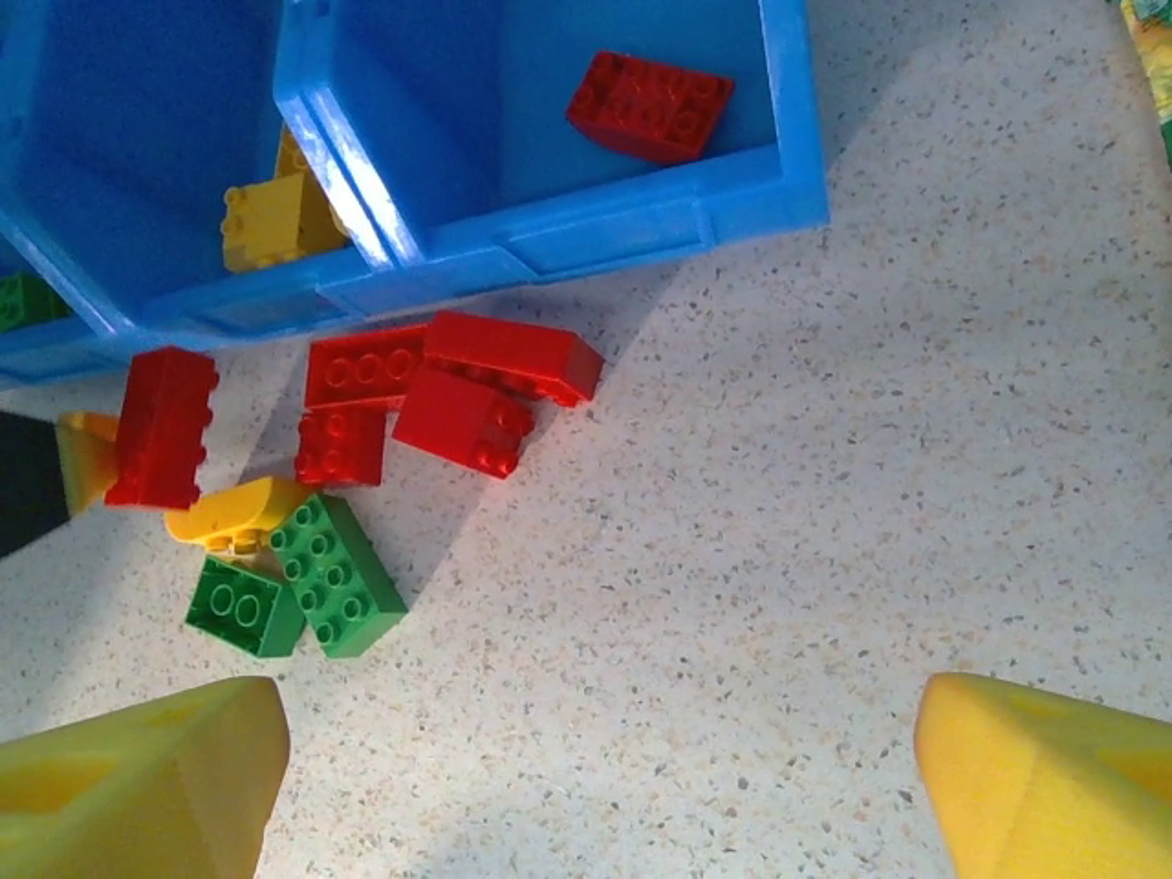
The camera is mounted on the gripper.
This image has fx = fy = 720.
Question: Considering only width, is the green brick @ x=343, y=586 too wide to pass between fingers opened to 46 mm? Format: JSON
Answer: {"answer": false}

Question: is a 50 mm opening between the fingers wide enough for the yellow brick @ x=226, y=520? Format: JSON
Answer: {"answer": true}

